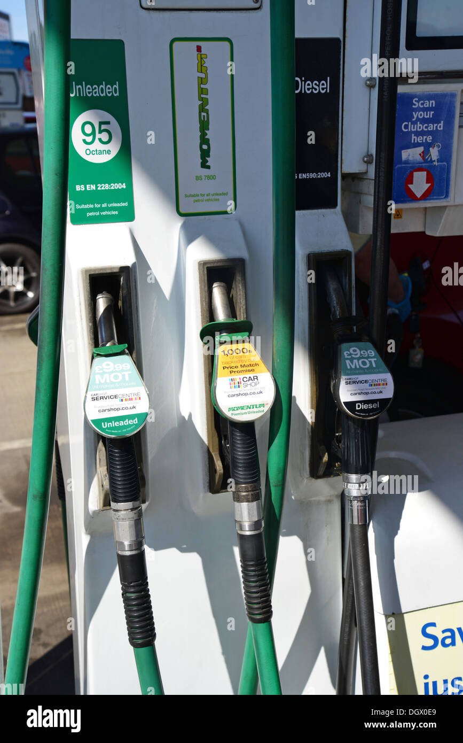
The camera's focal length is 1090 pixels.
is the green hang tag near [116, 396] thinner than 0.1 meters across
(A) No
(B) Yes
B
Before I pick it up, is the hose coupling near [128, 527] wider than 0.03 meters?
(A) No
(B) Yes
B
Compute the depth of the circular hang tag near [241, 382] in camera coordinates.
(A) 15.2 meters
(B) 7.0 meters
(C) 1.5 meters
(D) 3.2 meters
C
